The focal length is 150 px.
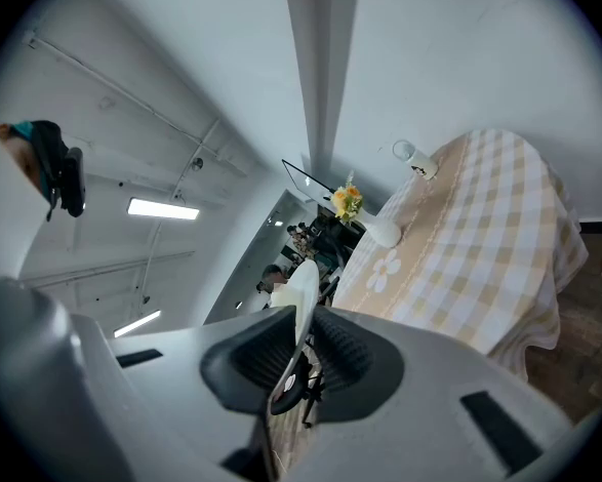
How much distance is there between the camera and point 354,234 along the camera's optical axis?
6.969 feet

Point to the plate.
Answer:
(299,293)

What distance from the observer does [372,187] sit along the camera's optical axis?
1388 mm

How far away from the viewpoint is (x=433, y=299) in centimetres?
26.7

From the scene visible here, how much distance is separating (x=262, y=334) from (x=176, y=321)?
616.0cm

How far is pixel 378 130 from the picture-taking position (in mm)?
696

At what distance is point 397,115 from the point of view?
0.516 metres

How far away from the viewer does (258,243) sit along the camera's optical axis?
4661 mm

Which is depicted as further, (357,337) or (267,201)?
(267,201)

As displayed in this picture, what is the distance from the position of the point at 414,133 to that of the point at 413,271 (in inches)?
25.95

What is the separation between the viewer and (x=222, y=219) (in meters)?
3.808

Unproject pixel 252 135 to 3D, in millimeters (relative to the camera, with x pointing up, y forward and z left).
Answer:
(1389, 1756, 649)

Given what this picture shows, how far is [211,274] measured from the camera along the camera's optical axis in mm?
3935

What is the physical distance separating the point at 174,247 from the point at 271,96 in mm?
3844

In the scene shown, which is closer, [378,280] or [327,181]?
[378,280]

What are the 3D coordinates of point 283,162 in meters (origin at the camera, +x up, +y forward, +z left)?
(0.830, 1.517, 0.188)

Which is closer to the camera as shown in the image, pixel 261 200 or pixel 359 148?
pixel 359 148

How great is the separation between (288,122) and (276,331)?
1256 millimetres
